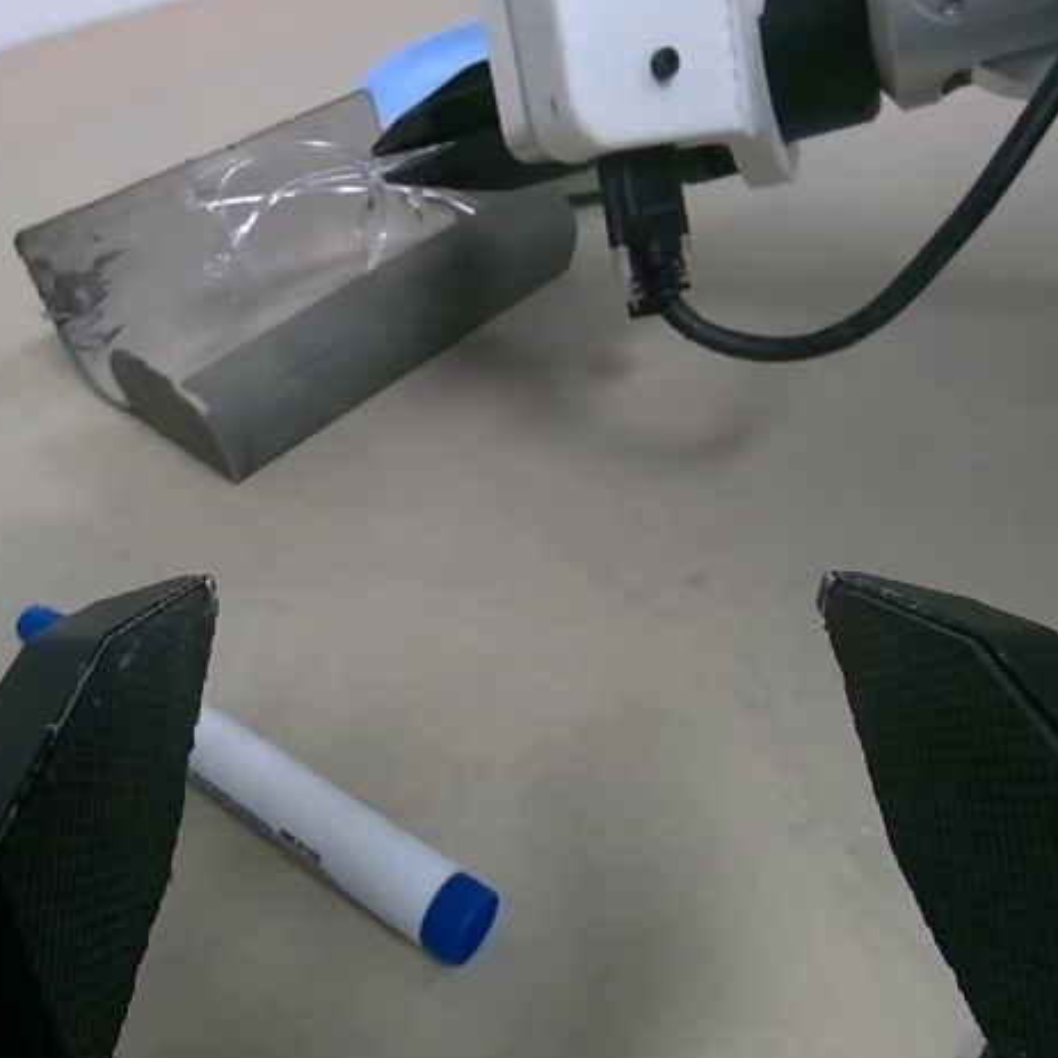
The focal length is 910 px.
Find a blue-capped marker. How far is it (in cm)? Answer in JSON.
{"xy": [387, 869], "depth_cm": 15.1}
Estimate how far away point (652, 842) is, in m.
0.158
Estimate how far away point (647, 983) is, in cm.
14.1
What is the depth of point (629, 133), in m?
0.176
